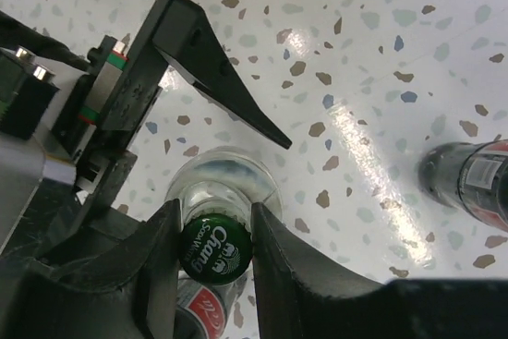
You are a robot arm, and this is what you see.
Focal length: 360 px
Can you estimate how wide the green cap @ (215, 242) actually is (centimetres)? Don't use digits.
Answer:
Three centimetres
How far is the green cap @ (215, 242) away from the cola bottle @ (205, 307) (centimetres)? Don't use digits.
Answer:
Eighteen centimetres
